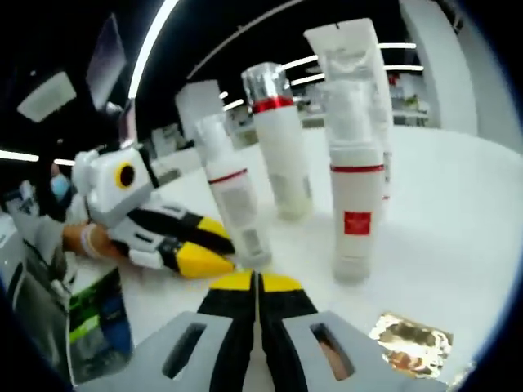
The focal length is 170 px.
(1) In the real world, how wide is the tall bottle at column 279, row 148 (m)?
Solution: Around 0.044 m.
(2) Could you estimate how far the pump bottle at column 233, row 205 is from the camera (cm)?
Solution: Around 12.1 cm.
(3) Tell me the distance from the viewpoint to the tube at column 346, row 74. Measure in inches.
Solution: Around 3.7 in.
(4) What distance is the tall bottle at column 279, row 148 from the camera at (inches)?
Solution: Around 6.3 in.
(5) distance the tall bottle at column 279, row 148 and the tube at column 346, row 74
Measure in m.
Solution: Around 0.093 m.
